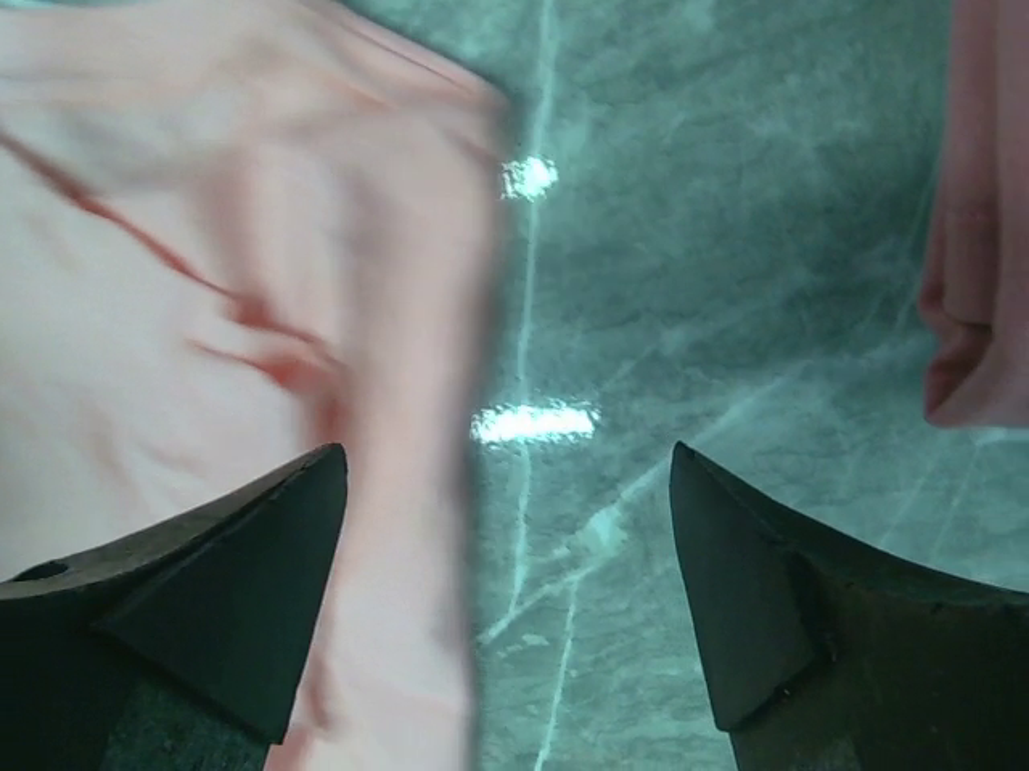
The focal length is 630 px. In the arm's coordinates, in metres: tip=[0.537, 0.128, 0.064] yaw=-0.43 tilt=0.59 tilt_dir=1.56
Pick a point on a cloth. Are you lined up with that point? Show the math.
Cloth: at (248, 185)
Spot straight below the gripper: (549, 396)
Gap right in the picture ≈ -0.092 m
Gap up in the picture ≈ 0.059 m
Picture right, in the arm's axes = (cos(yaw), sin(yaw)) = (cos(-0.43), sin(-0.43)) = (0.909, -0.417)
Picture up, in the arm's axes = (-sin(yaw), cos(yaw)) = (0.417, 0.909)
Move = gap right * picture right + gap up * picture up = -0.092 * (0.909, -0.417) + 0.059 * (0.417, 0.909) = (-0.059, 0.092) m
Target = tip + move = (0.537, 0.128) + (-0.059, 0.092) = (0.478, 0.220) m
Length of the move = sqrt((-0.059)^2 + 0.092^2) = 0.109 m
Lined up (within 0.02 m)? 0.109 >= 0.02, so no
